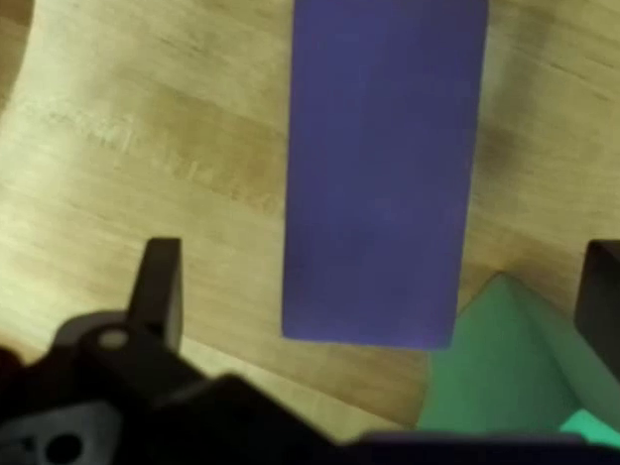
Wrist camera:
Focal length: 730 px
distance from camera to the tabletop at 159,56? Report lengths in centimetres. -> 21.5
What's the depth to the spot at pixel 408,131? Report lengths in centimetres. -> 14.4
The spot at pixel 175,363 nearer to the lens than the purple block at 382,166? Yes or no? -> Yes.
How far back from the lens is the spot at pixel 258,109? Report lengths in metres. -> 0.219
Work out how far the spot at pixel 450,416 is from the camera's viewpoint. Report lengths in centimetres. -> 20.6
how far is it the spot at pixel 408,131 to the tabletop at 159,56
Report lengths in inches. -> 4.0
